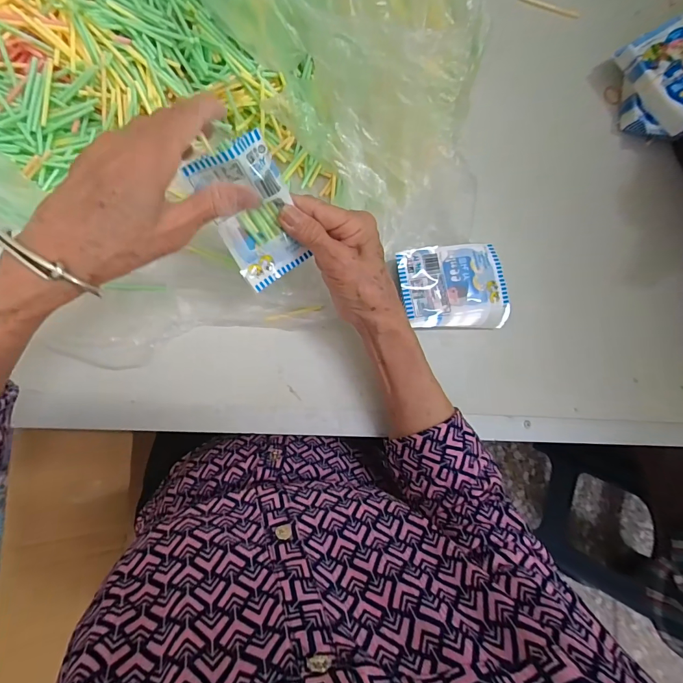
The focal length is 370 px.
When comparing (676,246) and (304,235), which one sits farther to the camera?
(676,246)

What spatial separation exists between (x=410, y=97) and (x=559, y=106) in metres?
0.315

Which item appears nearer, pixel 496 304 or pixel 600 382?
pixel 496 304

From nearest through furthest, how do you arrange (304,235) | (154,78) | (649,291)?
1. (304,235)
2. (154,78)
3. (649,291)

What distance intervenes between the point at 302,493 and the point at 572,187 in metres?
0.485

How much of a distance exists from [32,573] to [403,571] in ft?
1.428

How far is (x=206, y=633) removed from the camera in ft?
0.690

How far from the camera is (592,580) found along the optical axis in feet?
2.971

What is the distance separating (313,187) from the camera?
0.367 m

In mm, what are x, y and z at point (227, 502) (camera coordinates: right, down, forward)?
(-97, 134, 317)

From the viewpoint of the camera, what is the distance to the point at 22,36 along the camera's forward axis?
0.289 m

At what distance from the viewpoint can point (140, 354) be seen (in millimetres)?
338

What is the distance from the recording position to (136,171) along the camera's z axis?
7.20 inches

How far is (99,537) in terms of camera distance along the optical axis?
45.6 centimetres

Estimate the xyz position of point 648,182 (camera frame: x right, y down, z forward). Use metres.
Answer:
(0.342, -0.180, 0.431)

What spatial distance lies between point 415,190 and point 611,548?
1267 millimetres

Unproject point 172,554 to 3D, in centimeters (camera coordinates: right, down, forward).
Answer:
(-11.8, 14.6, 26.1)

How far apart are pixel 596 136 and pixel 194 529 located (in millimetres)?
584

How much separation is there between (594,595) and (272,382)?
127.4 cm

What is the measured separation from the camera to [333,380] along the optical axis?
0.370m

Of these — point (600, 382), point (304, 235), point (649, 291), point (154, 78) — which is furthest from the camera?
point (649, 291)

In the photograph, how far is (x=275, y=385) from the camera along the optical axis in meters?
0.360

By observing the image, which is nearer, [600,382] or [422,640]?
[422,640]
